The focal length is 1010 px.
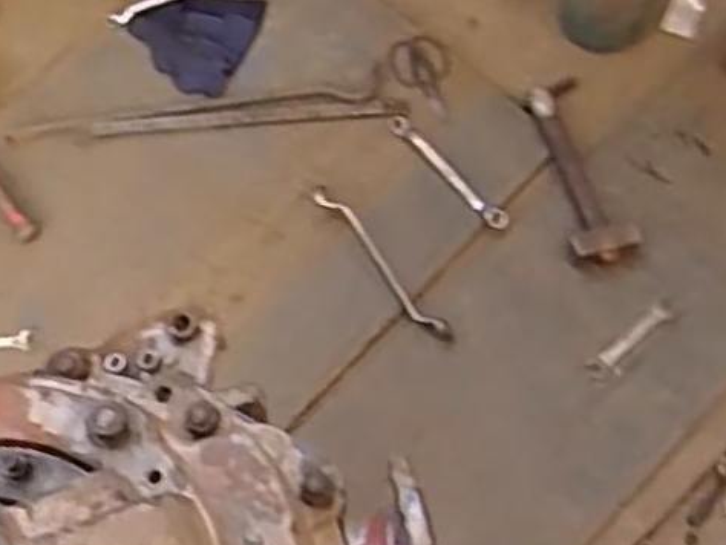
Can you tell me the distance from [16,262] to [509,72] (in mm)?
856

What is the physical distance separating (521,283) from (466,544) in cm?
39.7

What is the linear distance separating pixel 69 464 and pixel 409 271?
0.90m

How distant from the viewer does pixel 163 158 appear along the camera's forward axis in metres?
1.62

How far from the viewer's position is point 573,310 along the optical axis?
1.50 m

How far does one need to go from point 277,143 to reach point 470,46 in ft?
1.21

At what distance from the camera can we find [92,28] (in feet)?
5.67

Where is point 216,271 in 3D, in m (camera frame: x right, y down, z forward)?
(-0.226, -0.001, 1.551)

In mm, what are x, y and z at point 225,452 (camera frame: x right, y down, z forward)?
(-98, 128, 722)

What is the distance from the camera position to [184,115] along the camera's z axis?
64.93 inches

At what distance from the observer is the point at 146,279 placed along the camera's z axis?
1555 mm

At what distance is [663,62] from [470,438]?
28.11 inches

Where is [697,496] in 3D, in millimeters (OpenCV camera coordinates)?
(454, 305, 1417)

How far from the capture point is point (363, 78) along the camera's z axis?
1.67 meters

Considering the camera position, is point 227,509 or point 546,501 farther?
point 546,501

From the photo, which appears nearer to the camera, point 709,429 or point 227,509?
point 227,509

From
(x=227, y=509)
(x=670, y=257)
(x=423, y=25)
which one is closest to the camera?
(x=227, y=509)

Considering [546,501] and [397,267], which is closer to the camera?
[546,501]

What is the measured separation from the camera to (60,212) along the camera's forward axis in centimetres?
159.7

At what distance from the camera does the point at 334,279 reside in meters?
1.53

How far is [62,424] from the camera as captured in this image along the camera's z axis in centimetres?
70.1

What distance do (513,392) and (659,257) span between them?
29.8 cm

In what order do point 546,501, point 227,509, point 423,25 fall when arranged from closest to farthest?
point 227,509 < point 546,501 < point 423,25
